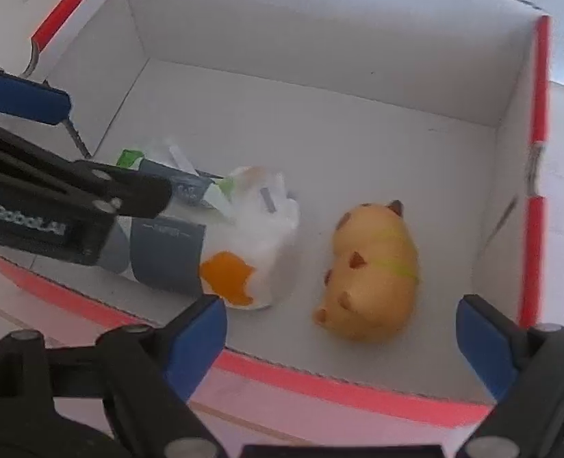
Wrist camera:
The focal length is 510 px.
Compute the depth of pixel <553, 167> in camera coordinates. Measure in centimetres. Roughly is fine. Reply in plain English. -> The depth of pixel <553, 167> is 31 centimeters.
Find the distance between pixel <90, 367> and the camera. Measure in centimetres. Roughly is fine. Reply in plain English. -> As far as I can tell, pixel <90, 367> is 9 centimeters from the camera.
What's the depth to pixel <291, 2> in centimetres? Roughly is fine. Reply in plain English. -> As far as I can tell, pixel <291, 2> is 29 centimeters from the camera.
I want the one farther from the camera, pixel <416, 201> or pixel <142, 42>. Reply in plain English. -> Of pixel <416, 201> and pixel <142, 42>, the one sitting further away is pixel <142, 42>.
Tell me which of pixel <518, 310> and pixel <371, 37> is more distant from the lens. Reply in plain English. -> Between pixel <371, 37> and pixel <518, 310>, the one that lies farther from the camera is pixel <371, 37>.
